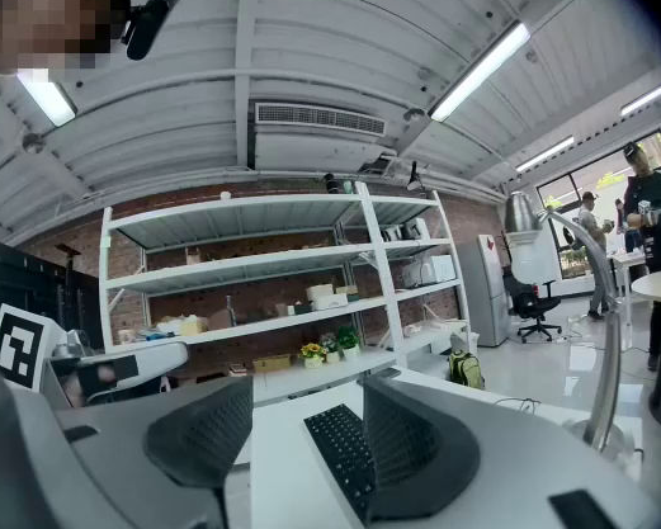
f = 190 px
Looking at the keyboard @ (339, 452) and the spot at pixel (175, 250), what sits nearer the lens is the keyboard @ (339, 452).
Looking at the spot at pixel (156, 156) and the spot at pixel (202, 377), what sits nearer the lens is the spot at pixel (202, 377).
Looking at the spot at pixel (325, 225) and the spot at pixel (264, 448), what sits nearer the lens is the spot at pixel (264, 448).
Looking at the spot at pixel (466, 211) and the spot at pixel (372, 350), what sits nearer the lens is the spot at pixel (372, 350).
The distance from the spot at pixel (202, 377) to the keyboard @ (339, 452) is one hundred fifty-one centimetres.
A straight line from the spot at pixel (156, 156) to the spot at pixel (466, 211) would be five hundred centimetres long.
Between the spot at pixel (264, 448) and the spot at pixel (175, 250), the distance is one hundred eighty-seven centimetres.
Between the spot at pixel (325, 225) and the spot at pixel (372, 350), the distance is one hundred thirty-two centimetres.
